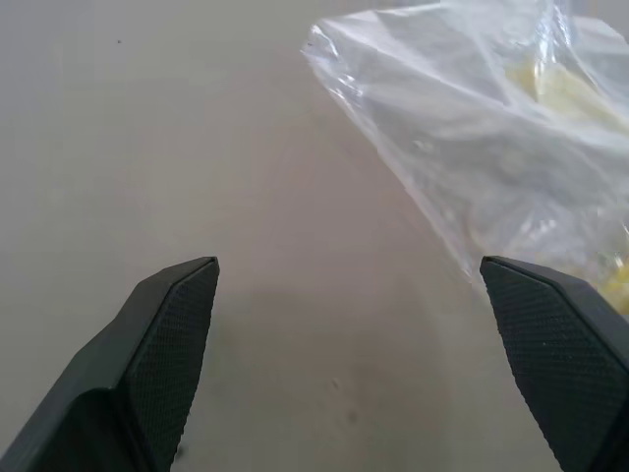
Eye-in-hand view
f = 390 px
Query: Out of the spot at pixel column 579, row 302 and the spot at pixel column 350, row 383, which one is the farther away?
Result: spot at pixel column 350, row 383
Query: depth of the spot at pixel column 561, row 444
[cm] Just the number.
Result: 7.1
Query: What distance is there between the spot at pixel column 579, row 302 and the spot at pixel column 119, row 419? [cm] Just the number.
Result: 7.8
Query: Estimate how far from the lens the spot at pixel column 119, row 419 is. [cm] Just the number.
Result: 5.8
